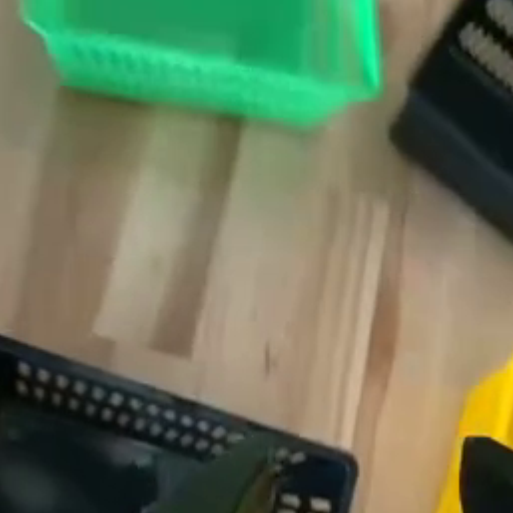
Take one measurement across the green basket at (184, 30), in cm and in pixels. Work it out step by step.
Actual size: about 14.2 cm
Edges: (52, 57), (378, 57)
Apparent size = 378 - 52 = 326 px
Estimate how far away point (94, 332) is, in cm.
28.4
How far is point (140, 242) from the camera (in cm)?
29.9
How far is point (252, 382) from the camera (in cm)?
31.0
